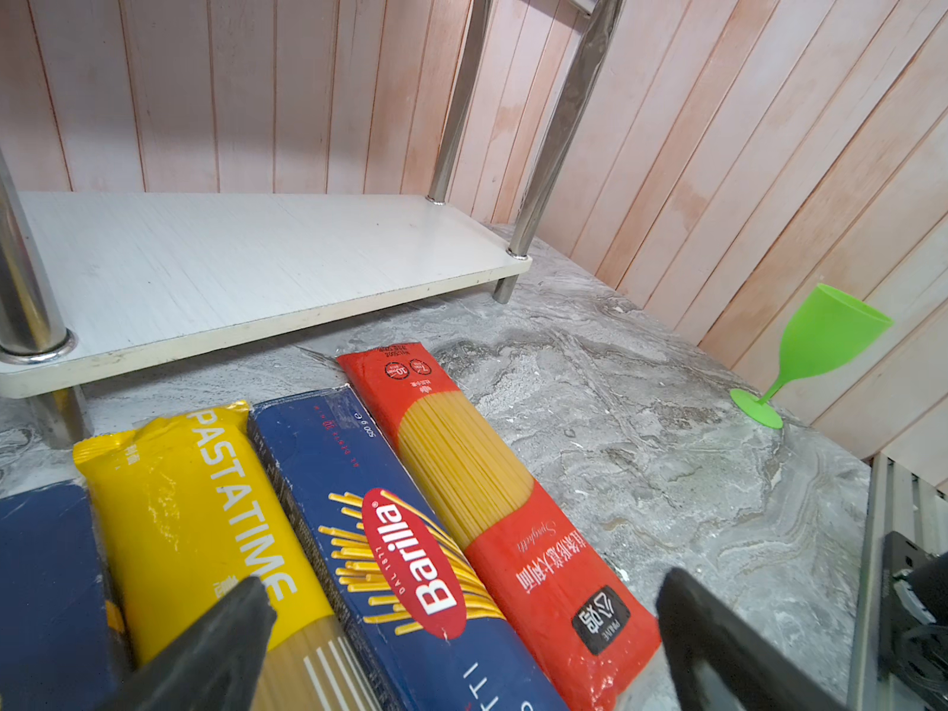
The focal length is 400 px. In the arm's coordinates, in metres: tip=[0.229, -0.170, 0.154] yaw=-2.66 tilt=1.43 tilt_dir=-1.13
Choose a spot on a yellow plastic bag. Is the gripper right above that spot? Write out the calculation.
Yellow plastic bag: pixel (191, 516)
Spot straight below the gripper: below the image
Error right in the image ≈ -0.108 m
Error up in the image ≈ 0.076 m
Image right, in the arm's axes = (cos(yaw), sin(yaw)) = (cos(-2.66), sin(-2.66)) = (-0.886, -0.463)
Image up, in the arm's axes = (-sin(yaw), cos(yaw)) = (0.463, -0.886)
Move = error right · image right + error up · image up = -0.108 · (-0.886, -0.463) + 0.076 · (0.463, -0.886) = (0.131, -0.017) m
New position = tip + move = (0.229, -0.170) + (0.131, -0.017) = (0.360, -0.187) m
Length of the move = √(0.131² + (-0.017)²) = 0.132 m
Lined up (within 0.02 m)? 0.132 ≥ 0.02, so no
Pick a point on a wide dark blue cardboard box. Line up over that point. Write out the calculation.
Wide dark blue cardboard box: pixel (444, 655)
Spot straight below the gripper: below the image
Error right in the image ≈ 0.022 m
Error up in the image ≈ 0.030 m
Image right, in the arm's axes = (cos(yaw), sin(yaw)) = (cos(-2.66), sin(-2.66)) = (-0.886, -0.463)
Image up, in the arm's axes = (-sin(yaw), cos(yaw)) = (0.463, -0.886)
Move = error right · image right + error up · image up = 0.022 · (-0.886, -0.463) + 0.030 · (0.463, -0.886) = (-0.006, -0.037) m
New position = tip + move = (0.229, -0.170) + (-0.006, -0.037) = (0.223, -0.207) m
Length of the move = √((-0.006)² + (-0.037)²) = 0.037 m
Lined up to begin with (within 0.02 m)? 0.037 ≥ 0.02, so no
